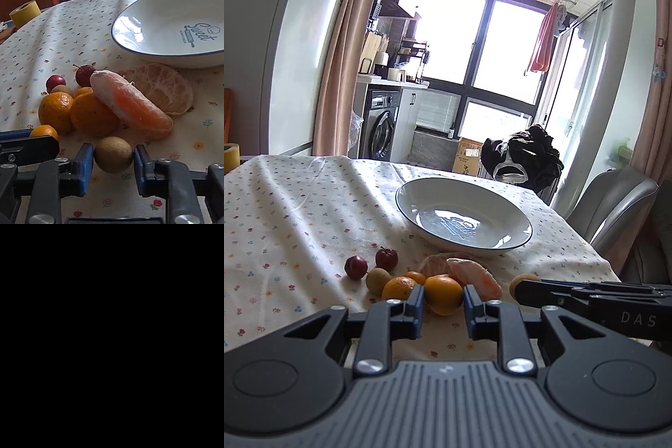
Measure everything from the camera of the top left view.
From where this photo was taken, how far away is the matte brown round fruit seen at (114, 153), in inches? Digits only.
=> 5.2
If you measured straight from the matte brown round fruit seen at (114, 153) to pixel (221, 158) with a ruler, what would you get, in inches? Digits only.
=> 3.1
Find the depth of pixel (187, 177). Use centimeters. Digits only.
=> 8.5
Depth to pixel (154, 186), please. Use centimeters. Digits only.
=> 9.4
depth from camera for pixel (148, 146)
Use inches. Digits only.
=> 7.4
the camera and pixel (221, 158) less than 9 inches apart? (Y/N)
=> Y.
